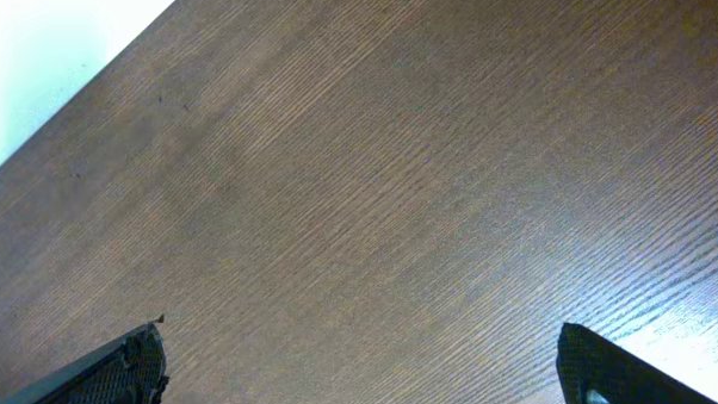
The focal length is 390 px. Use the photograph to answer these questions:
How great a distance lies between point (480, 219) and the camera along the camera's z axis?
27.9cm

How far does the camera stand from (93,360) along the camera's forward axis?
71 millimetres

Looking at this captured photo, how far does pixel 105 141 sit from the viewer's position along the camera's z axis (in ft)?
1.04

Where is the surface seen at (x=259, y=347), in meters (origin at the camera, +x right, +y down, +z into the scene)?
(-0.076, 0.111, 0.292)

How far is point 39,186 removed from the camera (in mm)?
324

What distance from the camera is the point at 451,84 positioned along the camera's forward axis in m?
0.29

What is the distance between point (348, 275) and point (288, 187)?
0.08m

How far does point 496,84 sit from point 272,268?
0.22 metres

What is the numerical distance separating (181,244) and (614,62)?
0.35m

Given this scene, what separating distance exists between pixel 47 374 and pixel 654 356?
461 millimetres

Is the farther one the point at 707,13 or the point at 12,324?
the point at 12,324

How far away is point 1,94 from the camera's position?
0.938 ft

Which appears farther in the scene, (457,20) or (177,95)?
(177,95)

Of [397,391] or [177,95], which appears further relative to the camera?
[177,95]

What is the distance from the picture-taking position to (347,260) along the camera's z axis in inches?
11.35

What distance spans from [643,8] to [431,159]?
180 mm

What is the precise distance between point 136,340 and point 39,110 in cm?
34.0

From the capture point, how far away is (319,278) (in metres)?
0.29

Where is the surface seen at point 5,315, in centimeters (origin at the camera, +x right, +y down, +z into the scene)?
(-30.1, 9.7, 32.0)

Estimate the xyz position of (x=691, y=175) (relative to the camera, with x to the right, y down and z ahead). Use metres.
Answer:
(0.224, -0.018, 0.264)

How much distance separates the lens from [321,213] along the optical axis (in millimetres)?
293
